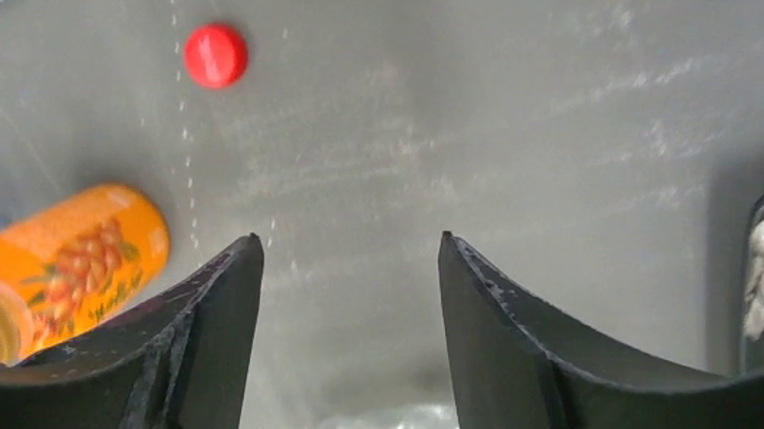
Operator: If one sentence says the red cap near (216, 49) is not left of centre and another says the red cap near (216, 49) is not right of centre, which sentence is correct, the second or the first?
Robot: the second
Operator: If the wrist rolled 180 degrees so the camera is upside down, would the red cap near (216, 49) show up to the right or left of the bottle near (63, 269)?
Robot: left
